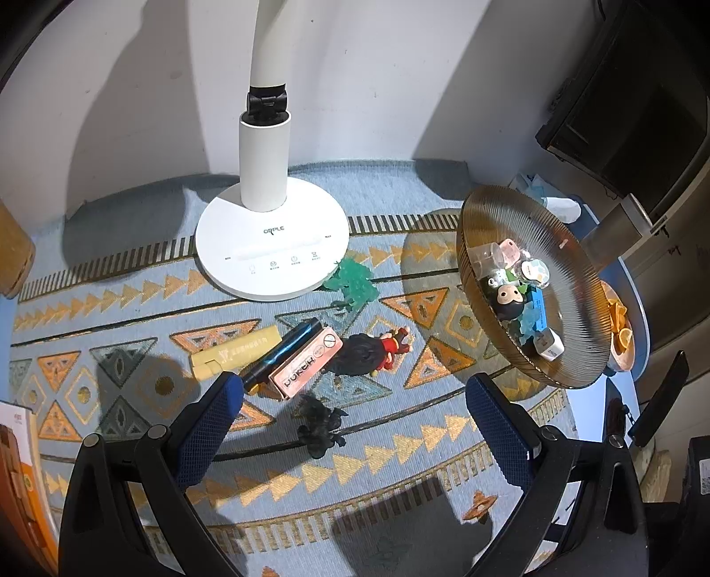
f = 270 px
What's the as-the-crow-flies distance from point (x=147, y=245) to the black toy at (x=320, y=424)? Roughly is fine.
25 centimetres

Is point (x=271, y=249) less than 57 centimetres from the camera? Reply YES or NO.
YES

Compare the black toy at (x=320, y=424) with point (x=515, y=424): which one is closer to the camera?
Point (x=515, y=424)

How far apart are point (x=349, y=179) and point (x=398, y=325) in real space, point to point? Roughly is fine.
21 centimetres

